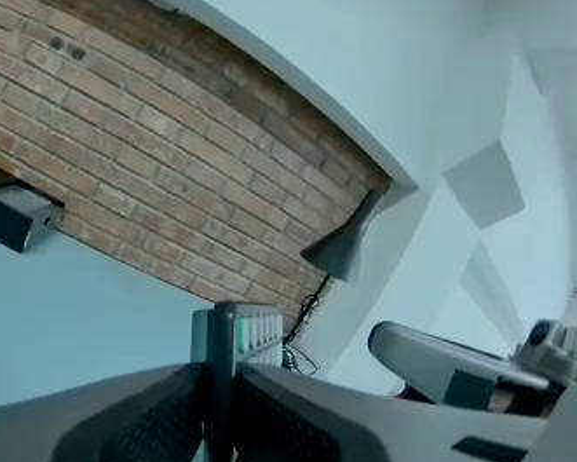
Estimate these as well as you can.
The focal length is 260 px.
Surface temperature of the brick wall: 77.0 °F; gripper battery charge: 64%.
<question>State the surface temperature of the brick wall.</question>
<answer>The surface temperature of the brick wall is 77.0 °F.</answer>
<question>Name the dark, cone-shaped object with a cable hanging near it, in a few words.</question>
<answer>A lamp or lampshade</answer>
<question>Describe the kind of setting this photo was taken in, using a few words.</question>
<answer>Indoors, in a room</answer>
<question>Need depth of the point at <424, 89> from the camera. Use inches. Roughly is fine. Don't use digits.</question>
<answer>Thirty-one inches</answer>
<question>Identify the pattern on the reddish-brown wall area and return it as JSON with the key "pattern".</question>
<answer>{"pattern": "brick"}</answer>
